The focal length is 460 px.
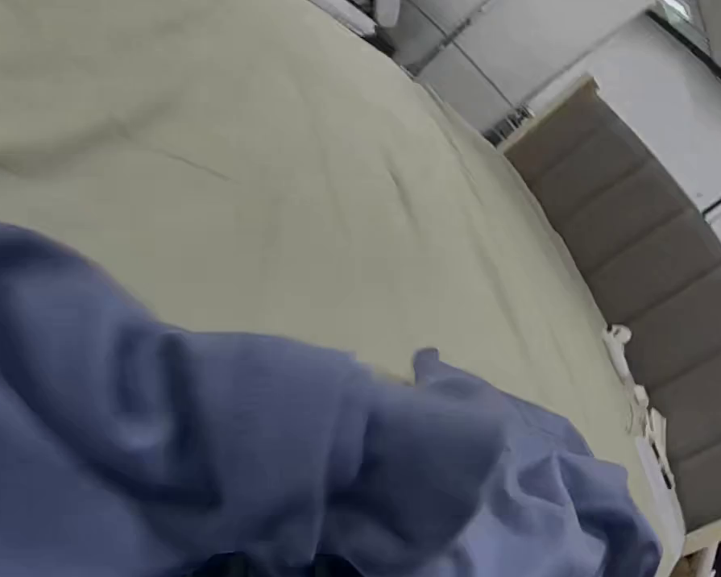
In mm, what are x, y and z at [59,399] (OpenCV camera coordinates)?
(-64, 22, 81)

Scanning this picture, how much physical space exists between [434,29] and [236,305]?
391.2 centimetres

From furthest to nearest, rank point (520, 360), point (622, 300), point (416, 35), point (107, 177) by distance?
1. point (416, 35)
2. point (622, 300)
3. point (520, 360)
4. point (107, 177)

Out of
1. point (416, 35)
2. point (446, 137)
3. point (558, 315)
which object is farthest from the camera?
point (416, 35)

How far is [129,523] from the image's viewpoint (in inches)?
3.26

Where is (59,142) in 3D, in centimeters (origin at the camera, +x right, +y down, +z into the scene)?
(-11.6, -6.3, 15.1)

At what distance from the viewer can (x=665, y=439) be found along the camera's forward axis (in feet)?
2.645

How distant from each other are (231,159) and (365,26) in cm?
249.1

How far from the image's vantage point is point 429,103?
930 millimetres

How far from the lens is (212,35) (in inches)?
13.02

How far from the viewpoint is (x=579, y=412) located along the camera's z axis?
0.452 m

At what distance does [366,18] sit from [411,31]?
146.4cm

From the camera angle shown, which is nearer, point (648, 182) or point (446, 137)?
point (446, 137)

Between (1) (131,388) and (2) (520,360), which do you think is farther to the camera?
(2) (520,360)

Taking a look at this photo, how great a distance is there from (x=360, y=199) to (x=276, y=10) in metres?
0.416

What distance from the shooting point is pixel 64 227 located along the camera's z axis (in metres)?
0.131

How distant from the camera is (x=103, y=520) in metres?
0.079

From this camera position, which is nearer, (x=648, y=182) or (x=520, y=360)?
(x=520, y=360)

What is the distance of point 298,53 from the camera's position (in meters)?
0.467

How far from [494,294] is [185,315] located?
1.088ft

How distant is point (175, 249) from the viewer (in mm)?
164

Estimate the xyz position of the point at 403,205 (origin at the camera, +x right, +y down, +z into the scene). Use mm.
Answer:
(36, -69, 378)

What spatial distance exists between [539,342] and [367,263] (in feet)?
0.895
